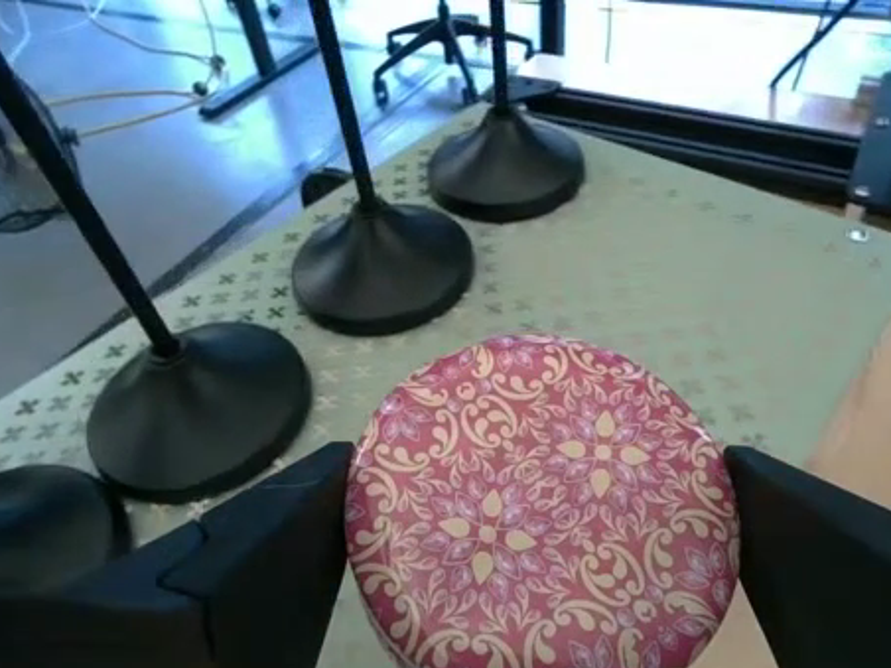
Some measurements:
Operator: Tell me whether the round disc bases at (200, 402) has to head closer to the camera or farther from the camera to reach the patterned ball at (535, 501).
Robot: Closer.
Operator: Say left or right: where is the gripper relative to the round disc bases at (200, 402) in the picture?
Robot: Right.
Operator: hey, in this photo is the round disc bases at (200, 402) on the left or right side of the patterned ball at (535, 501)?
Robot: Left.
